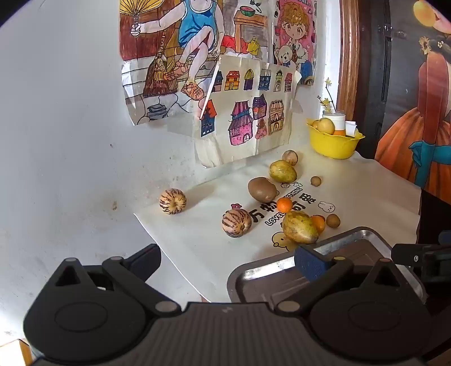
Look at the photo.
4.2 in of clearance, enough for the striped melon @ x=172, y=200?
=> yes
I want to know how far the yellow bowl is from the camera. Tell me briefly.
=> 23.6 in, roughly.
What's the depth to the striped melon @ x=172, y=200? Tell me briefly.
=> Maybe 15.1 in.
